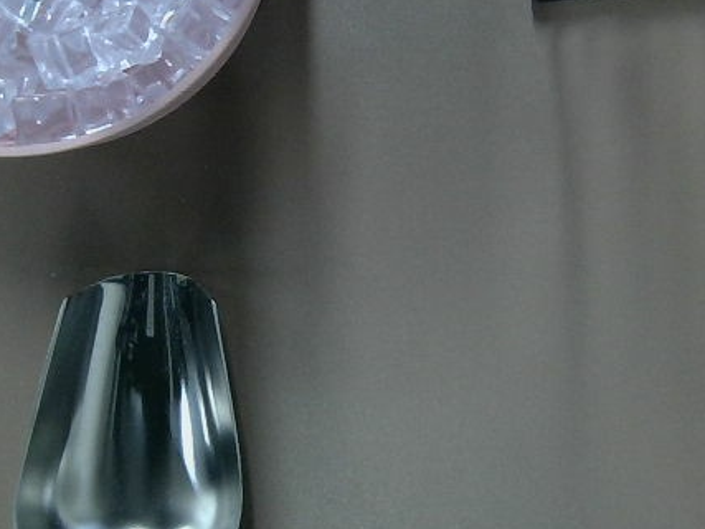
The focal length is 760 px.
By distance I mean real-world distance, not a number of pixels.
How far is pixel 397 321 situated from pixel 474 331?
3.4cm

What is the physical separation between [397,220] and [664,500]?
6.55 inches

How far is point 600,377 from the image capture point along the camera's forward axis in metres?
0.334

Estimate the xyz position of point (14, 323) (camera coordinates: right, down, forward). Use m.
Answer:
(-0.152, 0.026, 0.340)

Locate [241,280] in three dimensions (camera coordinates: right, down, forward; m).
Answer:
(-0.049, 0.007, 0.336)

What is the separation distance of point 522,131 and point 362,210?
0.078m

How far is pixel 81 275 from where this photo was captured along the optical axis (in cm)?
33.8

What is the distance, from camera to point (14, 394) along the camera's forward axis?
340 mm

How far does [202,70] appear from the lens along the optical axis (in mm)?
252

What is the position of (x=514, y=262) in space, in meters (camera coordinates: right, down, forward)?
(0.071, -0.001, 0.334)

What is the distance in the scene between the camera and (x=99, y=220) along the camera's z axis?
33.7 centimetres

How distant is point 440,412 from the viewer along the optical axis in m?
0.335

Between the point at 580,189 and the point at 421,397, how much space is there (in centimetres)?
11.4

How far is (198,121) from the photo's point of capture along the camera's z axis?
0.337 metres

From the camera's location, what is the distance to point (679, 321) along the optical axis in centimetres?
33.3

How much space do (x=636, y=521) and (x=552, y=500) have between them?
37 millimetres

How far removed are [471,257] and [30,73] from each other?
19.2 centimetres

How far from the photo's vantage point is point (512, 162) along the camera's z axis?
334 mm
